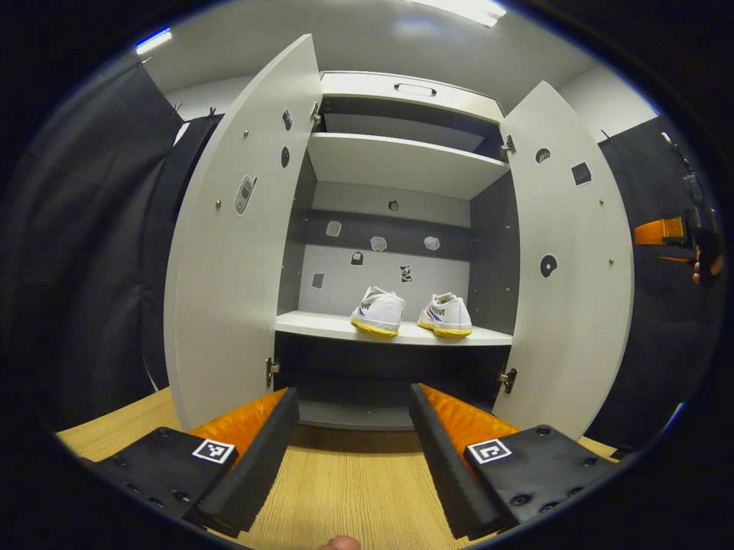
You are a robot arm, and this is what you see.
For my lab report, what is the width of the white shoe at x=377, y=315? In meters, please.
Somewhere near 0.073 m.
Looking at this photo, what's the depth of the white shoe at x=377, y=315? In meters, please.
Looks like 0.378 m.
